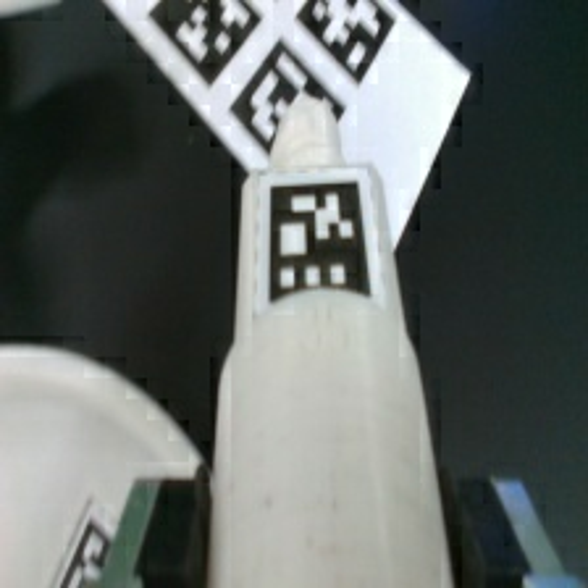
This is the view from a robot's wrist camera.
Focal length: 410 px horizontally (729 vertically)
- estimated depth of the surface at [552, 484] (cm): 18.6
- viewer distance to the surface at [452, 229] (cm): 22.2
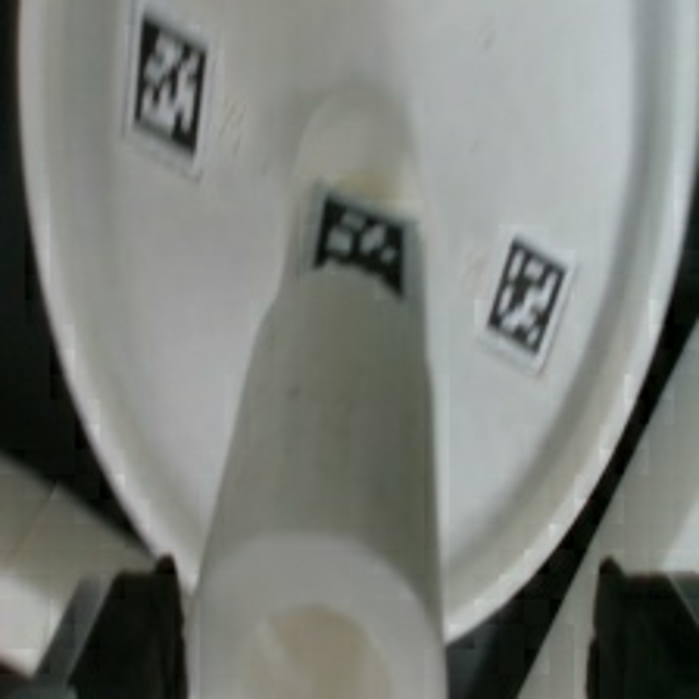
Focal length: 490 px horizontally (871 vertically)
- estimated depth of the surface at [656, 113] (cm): 15.7
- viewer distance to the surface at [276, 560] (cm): 7.4
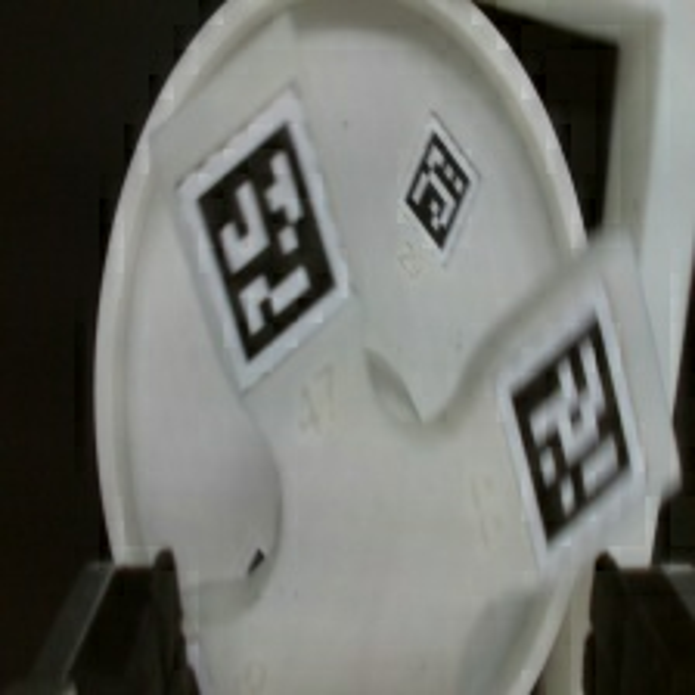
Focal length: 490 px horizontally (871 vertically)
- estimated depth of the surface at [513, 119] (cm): 20.2
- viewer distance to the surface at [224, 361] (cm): 9.7
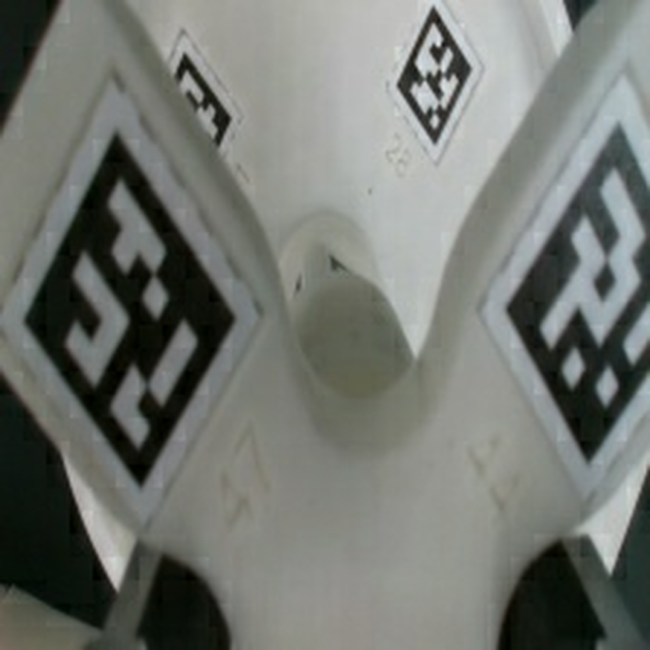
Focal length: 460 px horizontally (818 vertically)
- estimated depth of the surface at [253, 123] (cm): 16.9
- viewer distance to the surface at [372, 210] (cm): 17.9
